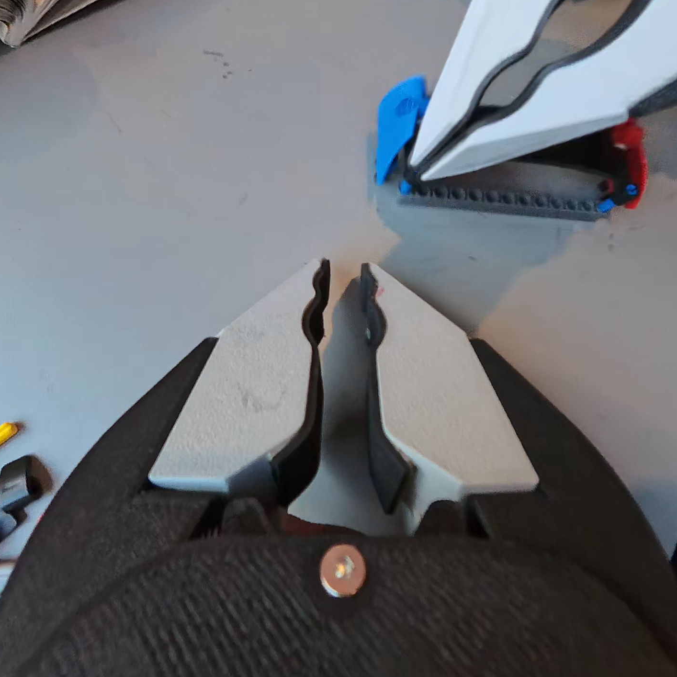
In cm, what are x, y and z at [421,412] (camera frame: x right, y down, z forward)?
(1.6, 1.4, 7.7)

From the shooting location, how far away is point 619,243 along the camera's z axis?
0.593 ft

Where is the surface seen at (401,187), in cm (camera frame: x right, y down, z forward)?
(2.9, -6.9, 16.7)

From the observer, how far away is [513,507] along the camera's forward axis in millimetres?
63

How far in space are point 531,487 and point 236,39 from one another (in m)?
0.21

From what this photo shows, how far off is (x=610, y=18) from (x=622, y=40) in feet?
0.60

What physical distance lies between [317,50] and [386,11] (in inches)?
1.92

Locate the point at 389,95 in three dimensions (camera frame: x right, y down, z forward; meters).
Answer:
(0.022, -0.101, 0.150)

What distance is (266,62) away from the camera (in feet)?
0.56

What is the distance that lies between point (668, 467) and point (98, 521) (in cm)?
20.3

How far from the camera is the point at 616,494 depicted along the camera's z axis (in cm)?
6.4

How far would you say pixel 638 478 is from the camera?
16.1cm

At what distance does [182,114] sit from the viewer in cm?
16.1

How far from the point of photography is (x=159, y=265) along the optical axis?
0.15 metres

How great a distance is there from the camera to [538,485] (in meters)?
0.07

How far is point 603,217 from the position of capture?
0.18 metres

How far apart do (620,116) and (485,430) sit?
101mm

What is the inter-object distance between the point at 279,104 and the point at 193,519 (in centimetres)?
17.3
